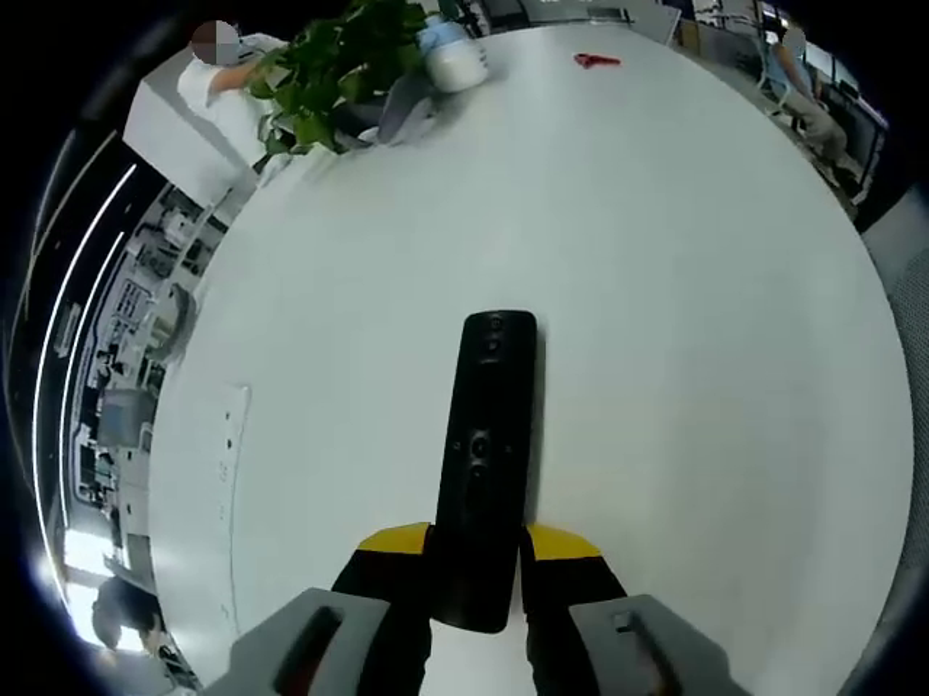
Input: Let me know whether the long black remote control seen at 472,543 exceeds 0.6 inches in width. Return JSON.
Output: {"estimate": true}
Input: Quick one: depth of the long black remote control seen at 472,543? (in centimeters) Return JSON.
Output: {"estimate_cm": 10.3}
